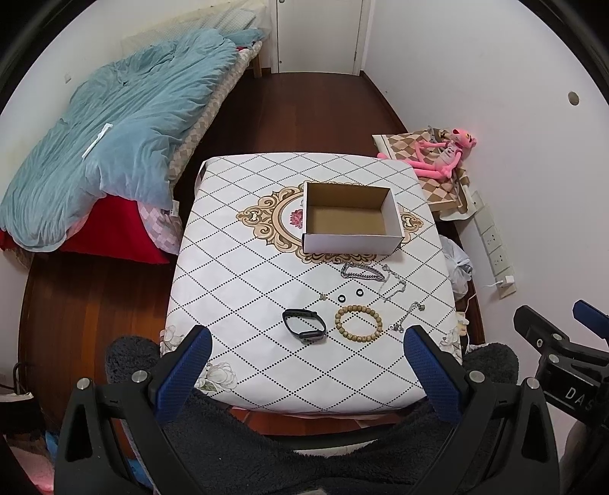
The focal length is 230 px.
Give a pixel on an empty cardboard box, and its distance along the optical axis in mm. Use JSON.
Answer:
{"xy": [352, 216], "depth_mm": 494}

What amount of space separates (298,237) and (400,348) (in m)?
0.292

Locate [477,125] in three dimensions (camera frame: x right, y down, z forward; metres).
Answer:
(0.718, -0.562, 0.662)

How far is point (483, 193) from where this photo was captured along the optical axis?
28.49 inches

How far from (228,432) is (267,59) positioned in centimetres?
276.3

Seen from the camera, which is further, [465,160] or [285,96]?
[285,96]

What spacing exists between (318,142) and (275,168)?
90.6 cm

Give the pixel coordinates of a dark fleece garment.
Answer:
[292,471]

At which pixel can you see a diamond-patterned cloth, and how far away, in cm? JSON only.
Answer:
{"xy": [243, 266], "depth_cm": 43.7}

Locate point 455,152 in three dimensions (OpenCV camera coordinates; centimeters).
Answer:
(63.4, -45.4, 76.9)

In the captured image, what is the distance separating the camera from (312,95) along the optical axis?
5.357ft

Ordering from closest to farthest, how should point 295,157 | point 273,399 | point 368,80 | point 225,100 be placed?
point 273,399, point 295,157, point 225,100, point 368,80

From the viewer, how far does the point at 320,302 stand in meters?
0.412

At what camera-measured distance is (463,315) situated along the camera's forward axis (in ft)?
2.514

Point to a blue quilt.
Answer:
[113,133]

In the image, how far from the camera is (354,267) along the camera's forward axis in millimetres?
445

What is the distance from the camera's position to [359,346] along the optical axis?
37.8 cm

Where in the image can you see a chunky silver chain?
[360,272]

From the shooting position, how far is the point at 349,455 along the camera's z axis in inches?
11.13

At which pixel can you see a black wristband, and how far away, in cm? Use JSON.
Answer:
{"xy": [305, 326], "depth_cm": 39.2}

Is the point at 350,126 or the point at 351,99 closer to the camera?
the point at 350,126

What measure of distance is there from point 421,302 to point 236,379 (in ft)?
1.213

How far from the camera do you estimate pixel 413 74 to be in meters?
1.028
